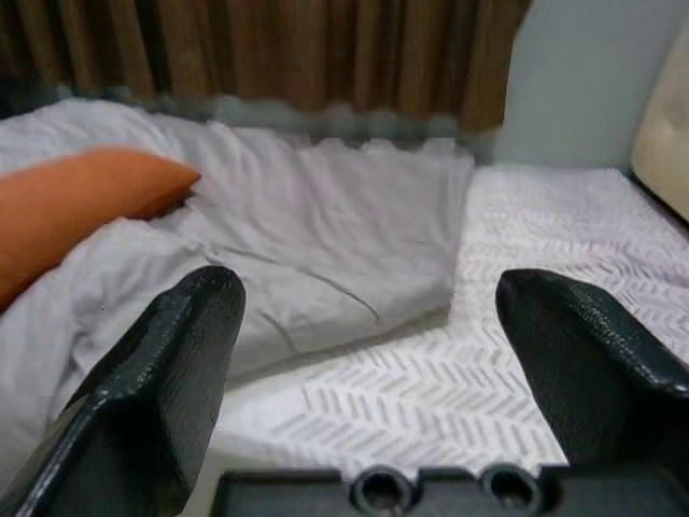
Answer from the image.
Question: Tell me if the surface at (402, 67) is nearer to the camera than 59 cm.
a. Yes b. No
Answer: b

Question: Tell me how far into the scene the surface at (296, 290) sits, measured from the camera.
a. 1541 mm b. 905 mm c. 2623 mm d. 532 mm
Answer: d

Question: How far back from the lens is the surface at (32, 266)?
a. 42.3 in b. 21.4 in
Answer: b

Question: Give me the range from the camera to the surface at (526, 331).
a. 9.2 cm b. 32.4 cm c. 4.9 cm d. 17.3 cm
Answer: a

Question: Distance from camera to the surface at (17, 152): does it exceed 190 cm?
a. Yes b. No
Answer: b

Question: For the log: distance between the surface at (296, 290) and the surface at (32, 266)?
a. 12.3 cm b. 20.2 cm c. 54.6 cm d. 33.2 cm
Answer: d

